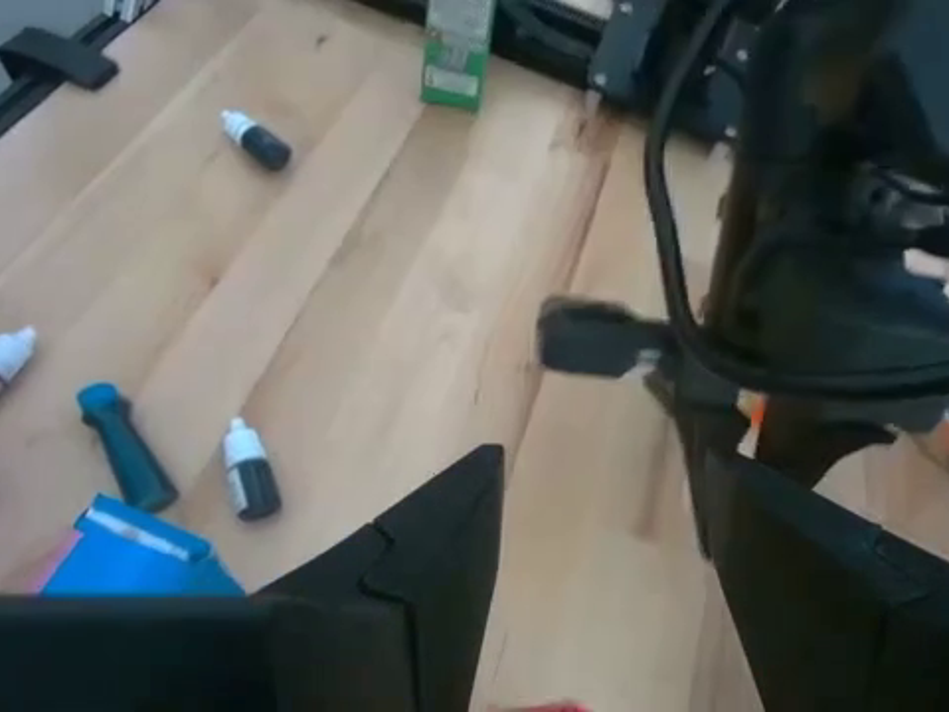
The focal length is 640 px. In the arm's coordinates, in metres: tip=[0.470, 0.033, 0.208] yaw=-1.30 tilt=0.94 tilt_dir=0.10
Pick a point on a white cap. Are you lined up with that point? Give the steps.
White cap: pixel (4, 355)
Spot straight below the gripper: (464, 650)
Error right in the picture: about -0.219 m
Error up in the picture: about 0.111 m
Picture right, in the arm's axes = (cos(yaw), sin(yaw)) = (cos(-1.30), sin(-1.30)) = (0.267, -0.964)
Picture up, in the arm's axes = (-sin(yaw), cos(yaw)) = (0.964, 0.267)
Move = error right * picture right + error up * picture up = -0.219 * (0.267, -0.964) + 0.111 * (0.964, 0.267) = (0.049, 0.241) m
Target = tip + move = (0.470, 0.033) + (0.049, 0.241) = (0.519, 0.274) m
Length of the move = sqrt(0.049^2 + 0.241^2) = 0.246 m
Lined up (within 0.02 m)? 0.246 >= 0.02, so no
